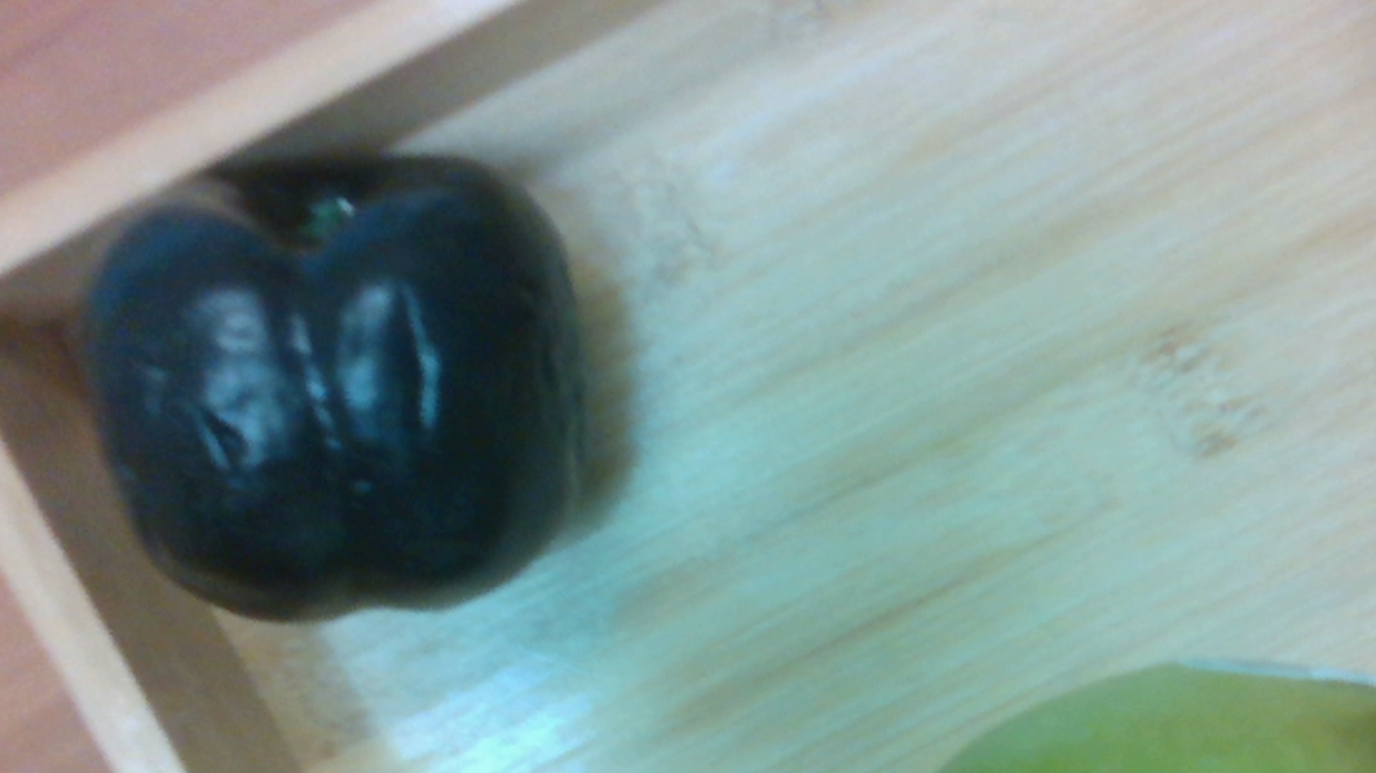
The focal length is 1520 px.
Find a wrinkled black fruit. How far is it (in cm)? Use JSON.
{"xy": [332, 375], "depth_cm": 17.4}
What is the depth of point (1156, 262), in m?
0.224
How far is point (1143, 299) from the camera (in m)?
0.224
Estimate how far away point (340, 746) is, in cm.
22.8
